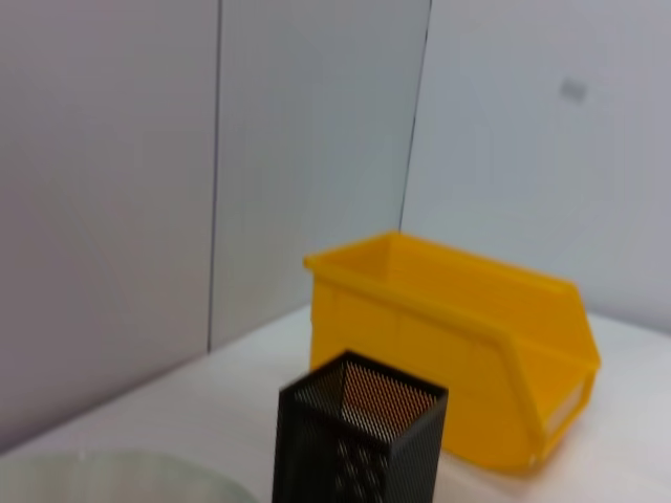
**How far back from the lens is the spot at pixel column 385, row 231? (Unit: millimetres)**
880 millimetres.

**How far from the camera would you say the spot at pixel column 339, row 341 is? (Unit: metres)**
0.534 metres.

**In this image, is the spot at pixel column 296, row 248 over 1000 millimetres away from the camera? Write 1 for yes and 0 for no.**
0

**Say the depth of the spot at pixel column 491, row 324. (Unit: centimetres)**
43.8 centimetres.

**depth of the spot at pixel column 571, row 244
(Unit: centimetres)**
82.1 centimetres.

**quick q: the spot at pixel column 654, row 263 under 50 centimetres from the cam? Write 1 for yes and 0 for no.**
0

